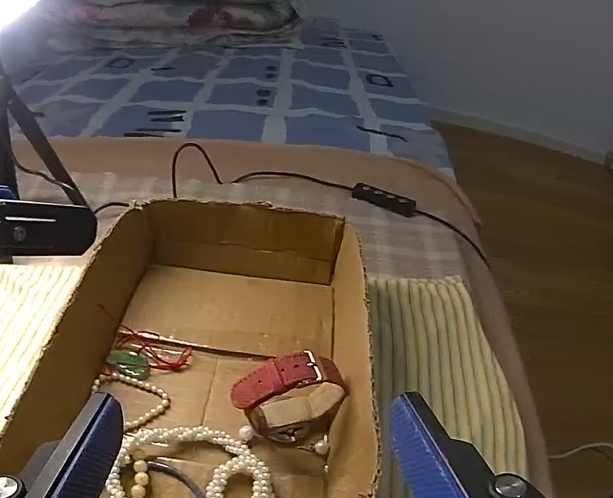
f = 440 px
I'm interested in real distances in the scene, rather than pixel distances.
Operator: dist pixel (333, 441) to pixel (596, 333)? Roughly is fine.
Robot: About 89cm
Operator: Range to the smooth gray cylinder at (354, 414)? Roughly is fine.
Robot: I can't tell, because I don't see any smooth gray cylinder.
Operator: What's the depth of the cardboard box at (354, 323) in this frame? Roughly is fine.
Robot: About 27cm
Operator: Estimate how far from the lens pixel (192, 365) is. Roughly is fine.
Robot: About 28cm
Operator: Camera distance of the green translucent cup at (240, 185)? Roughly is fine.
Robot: I can't answer that: there isn't a green translucent cup in the photo.
